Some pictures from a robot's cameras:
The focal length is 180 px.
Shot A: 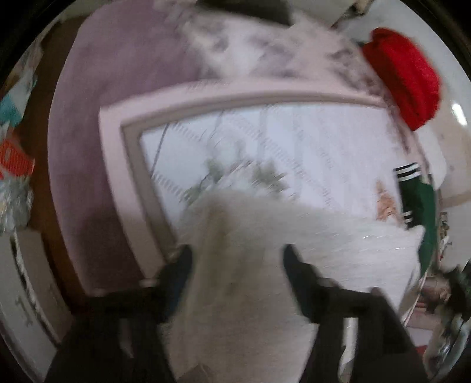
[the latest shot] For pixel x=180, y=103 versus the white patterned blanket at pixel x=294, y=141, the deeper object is the white patterned blanket at pixel x=294, y=141.
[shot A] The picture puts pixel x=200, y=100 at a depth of 0.190 m.
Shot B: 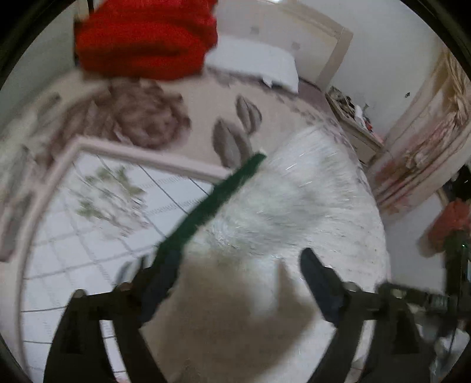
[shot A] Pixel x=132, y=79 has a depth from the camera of 0.163 m.
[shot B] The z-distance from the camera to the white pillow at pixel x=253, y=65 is 0.735 m.
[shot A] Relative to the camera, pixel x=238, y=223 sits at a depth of 0.183 m.
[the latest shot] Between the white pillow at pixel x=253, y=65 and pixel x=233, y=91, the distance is 0.274 m.
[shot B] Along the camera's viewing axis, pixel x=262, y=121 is 0.578 m out.
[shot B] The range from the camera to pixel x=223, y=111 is 0.544 m.
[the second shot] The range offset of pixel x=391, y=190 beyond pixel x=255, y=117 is 0.311 m.
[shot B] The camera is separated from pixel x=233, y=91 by 0.652 m.
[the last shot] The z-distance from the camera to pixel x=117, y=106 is 0.423 m.
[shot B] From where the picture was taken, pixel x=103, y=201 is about 0.273 m away.
